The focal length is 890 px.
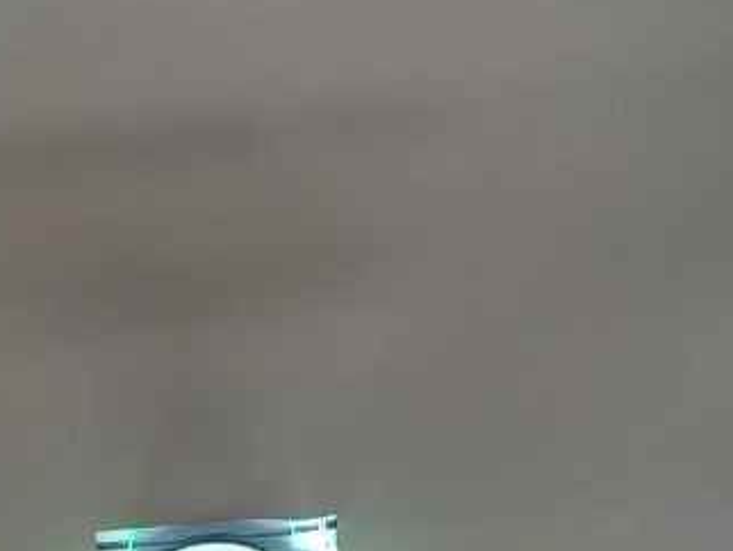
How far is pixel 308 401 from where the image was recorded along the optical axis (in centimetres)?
67.5

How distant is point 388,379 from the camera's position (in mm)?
679

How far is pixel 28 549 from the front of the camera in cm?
68.6

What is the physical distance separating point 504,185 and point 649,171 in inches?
4.07

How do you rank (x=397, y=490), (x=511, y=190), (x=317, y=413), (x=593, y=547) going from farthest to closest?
(x=593, y=547) → (x=397, y=490) → (x=317, y=413) → (x=511, y=190)

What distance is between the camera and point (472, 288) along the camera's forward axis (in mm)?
660

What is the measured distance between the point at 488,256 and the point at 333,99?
16.4cm

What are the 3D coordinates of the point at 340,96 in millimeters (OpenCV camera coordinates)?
(-18, -118, 582)

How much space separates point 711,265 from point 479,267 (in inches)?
6.86

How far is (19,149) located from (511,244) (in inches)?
13.70

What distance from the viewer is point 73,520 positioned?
682 millimetres

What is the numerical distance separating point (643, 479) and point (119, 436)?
42.7 cm

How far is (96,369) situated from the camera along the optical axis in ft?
2.07

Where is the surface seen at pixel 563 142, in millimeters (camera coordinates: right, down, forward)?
(132, -91, 626)

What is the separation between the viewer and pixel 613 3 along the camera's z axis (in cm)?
59.2

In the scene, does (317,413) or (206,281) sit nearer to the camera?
(206,281)

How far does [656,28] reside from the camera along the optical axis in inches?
23.79

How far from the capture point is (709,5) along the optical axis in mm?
604

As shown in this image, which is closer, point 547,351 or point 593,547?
point 547,351

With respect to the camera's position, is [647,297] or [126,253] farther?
[647,297]

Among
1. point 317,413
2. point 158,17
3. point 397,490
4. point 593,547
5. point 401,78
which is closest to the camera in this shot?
point 158,17

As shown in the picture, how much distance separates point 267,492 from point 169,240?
0.755ft

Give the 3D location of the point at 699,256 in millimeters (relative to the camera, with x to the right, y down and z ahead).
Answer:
(240, -15, 684)
